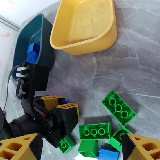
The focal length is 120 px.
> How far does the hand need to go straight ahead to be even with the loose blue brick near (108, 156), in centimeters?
Close to 4.2 centimeters.
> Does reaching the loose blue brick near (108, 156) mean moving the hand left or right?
Right, I think.
